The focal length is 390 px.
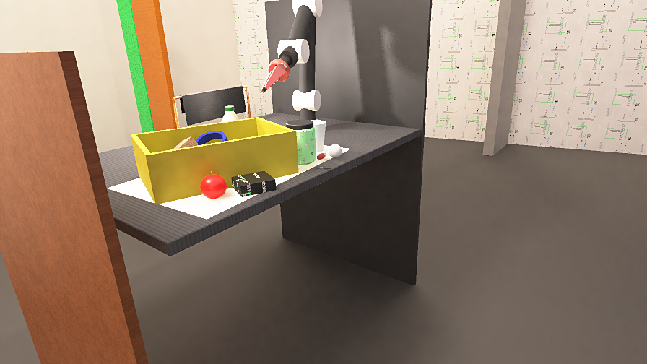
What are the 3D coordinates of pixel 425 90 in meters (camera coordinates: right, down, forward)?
(0.396, -0.354, 1.512)

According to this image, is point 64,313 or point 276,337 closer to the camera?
point 64,313

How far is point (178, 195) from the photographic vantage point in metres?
0.933

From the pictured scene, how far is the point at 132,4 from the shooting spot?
2.329 m

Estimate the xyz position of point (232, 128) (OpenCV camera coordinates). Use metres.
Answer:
(-0.282, -0.165, 1.216)

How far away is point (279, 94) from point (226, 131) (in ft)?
2.691

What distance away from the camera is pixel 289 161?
42.06 inches

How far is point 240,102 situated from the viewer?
169.2cm

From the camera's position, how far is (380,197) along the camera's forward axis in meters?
1.778

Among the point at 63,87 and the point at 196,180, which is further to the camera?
the point at 196,180

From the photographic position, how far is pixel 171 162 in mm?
903

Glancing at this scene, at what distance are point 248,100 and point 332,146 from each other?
699mm

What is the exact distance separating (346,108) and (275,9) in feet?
1.929

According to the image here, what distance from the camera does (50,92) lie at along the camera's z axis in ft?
1.926

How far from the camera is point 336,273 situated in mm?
1929

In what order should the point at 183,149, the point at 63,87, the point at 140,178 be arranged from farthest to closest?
the point at 140,178
the point at 183,149
the point at 63,87

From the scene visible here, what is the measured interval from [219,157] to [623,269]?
6.542ft

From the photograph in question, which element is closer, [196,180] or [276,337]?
[196,180]

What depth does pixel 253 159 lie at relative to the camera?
3.318ft

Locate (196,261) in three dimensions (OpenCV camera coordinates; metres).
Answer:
(-0.676, 0.422, 2.081)

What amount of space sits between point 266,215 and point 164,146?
4.953ft

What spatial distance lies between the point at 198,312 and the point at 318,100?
103.7 centimetres

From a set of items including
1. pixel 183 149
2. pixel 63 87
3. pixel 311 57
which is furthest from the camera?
pixel 311 57
